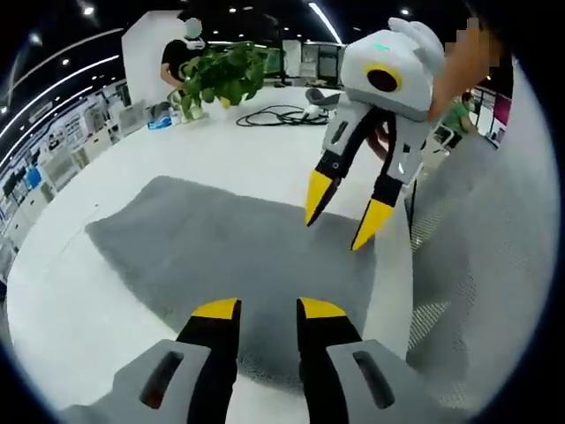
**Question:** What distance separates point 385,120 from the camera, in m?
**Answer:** about 0.151 m

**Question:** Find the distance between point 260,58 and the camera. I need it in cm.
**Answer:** about 51.3 cm

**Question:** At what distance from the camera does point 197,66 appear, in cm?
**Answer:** about 45.7 cm

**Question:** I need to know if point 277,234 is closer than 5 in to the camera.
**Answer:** no

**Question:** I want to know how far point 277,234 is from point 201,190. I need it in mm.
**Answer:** about 158 mm

